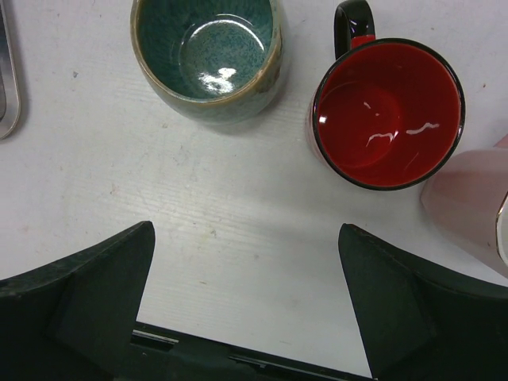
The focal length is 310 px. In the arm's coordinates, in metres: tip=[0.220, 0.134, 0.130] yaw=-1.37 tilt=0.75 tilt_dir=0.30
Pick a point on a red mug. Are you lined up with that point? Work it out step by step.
Red mug: pixel (386, 118)
Going straight down, the gripper lands at: (260, 192)
Gap right in the image ≈ 0.104 m
Gap up in the image ≈ 0.065 m
Image right, in the arm's axes = (cos(yaw), sin(yaw)) = (cos(-1.37), sin(-1.37)) = (0.199, -0.980)
Image up, in the arm's axes = (-sin(yaw), cos(yaw)) = (0.980, 0.199)
Move = gap right * image right + gap up * image up = 0.104 * (0.199, -0.980) + 0.065 * (0.980, 0.199) = (0.084, -0.089) m
Target = tip + move = (0.220, 0.134) + (0.084, -0.089) = (0.304, 0.045) m
Distance to move = sqrt(0.084^2 + (-0.089)^2) = 0.122 m
Lined up (within 0.02 m)? 0.122 >= 0.02, so no
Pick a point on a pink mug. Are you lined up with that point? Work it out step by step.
Pink mug: pixel (464, 198)
Going straight down, the gripper lands at: (260, 192)
Gap right in the image ≈ 0.132 m
Gap up in the image ≈ 0.009 m
Image right, in the arm's axes = (cos(yaw), sin(yaw)) = (cos(-1.37), sin(-1.37)) = (0.199, -0.980)
Image up, in the arm's axes = (-sin(yaw), cos(yaw)) = (0.980, 0.199)
Move = gap right * image right + gap up * image up = 0.132 * (0.199, -0.980) + 0.009 * (0.980, 0.199) = (0.035, -0.128) m
Target = tip + move = (0.220, 0.134) + (0.035, -0.128) = (0.255, 0.006) m
Distance to move = sqrt(0.035^2 + (-0.128)^2) = 0.133 m
Lined up (within 0.02 m)? 0.133 >= 0.02, so no
